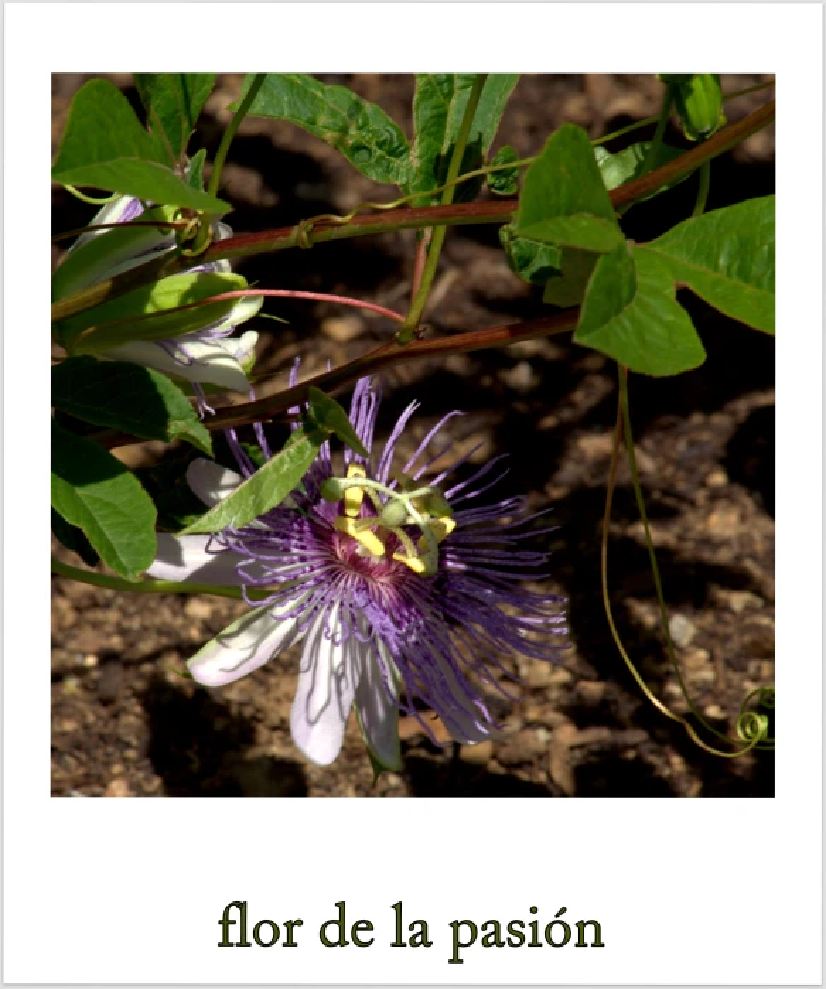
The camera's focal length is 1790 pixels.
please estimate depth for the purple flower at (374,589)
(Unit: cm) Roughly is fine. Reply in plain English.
From the viewpoint of this photo, the purple flower at (374,589) is 35cm away.

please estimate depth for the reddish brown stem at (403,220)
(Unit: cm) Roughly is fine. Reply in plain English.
From the viewpoint of this photo, the reddish brown stem at (403,220) is 27cm away.

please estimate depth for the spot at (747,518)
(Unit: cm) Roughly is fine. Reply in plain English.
From the viewpoint of this photo, the spot at (747,518) is 46cm away.

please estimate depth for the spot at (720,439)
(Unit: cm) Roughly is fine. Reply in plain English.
From the viewpoint of this photo, the spot at (720,439) is 46cm away.

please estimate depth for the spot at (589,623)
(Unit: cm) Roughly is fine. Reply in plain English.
From the viewpoint of this photo, the spot at (589,623) is 45cm away.

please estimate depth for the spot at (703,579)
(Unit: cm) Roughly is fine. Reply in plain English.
From the viewpoint of this photo, the spot at (703,579) is 45cm away.

